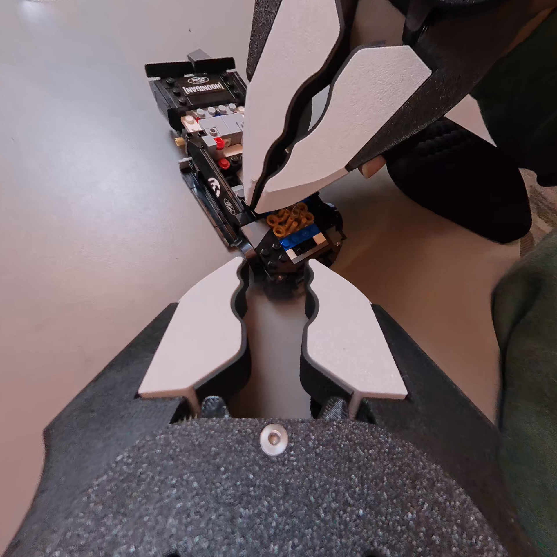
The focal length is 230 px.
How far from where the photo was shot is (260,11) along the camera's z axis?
0.303 feet

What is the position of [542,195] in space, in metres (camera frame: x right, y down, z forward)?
(0.354, -0.112, 0.314)

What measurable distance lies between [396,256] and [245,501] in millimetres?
204

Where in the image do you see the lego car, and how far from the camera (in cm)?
(211, 144), 14.7 cm

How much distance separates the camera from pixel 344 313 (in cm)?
8.8

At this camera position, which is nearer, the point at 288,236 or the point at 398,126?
the point at 398,126

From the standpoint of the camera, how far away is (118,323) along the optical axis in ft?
0.41

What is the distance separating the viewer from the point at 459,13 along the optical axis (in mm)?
75

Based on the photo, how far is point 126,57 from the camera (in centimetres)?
18.0

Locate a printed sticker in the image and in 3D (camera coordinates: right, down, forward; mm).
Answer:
[203,89], at (-51, -129, 160)

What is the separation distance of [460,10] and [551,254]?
0.740ft

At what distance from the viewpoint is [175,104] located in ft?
0.49

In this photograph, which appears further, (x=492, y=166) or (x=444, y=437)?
(x=492, y=166)

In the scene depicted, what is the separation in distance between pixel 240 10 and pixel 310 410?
37.5 centimetres

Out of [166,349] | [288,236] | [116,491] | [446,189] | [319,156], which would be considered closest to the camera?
[116,491]

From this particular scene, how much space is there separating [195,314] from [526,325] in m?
0.26

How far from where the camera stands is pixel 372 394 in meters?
0.06

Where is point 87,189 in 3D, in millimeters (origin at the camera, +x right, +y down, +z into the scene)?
(-116, -54, 142)

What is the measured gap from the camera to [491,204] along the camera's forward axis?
23.7 centimetres
